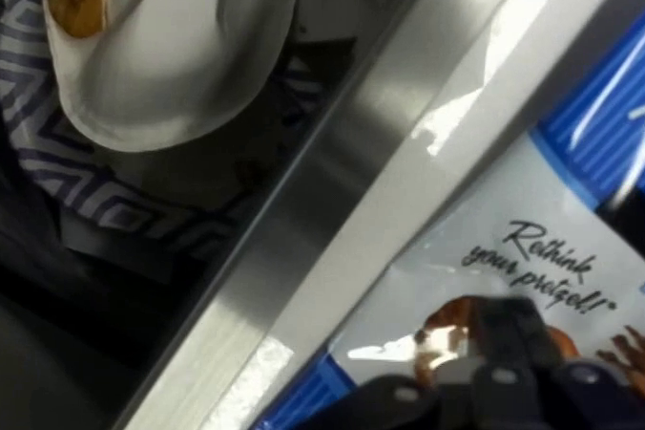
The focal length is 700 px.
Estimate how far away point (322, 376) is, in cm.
18.0
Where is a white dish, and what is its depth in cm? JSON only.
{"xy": [163, 76], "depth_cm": 28.7}
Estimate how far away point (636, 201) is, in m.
0.158
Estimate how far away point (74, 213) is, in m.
0.354
